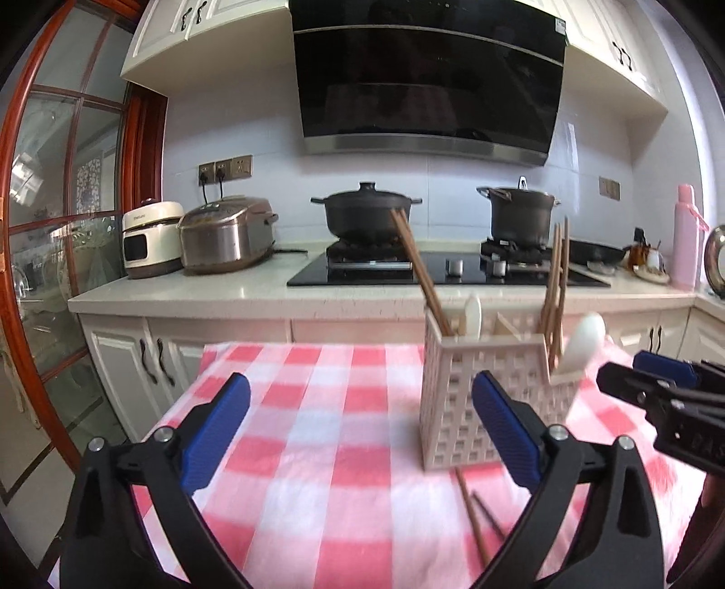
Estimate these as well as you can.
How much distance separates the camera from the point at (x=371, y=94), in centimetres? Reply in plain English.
In camera coordinates, the point at (x=371, y=94) has a depth of 70.4cm.

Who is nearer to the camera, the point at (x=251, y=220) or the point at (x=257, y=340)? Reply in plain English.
Comparing the point at (x=251, y=220) and the point at (x=257, y=340), the smaller distance from the camera belongs to the point at (x=257, y=340).

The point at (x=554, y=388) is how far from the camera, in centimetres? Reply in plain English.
The estimated depth of the point at (x=554, y=388) from the camera is 18.6cm.

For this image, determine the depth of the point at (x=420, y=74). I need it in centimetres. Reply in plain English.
The point at (x=420, y=74) appears at a camera distance of 64.1cm.

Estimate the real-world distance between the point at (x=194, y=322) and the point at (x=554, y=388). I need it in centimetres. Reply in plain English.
The distance of the point at (x=194, y=322) from the point at (x=554, y=388) is about 60.1cm.

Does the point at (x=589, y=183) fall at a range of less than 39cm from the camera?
no

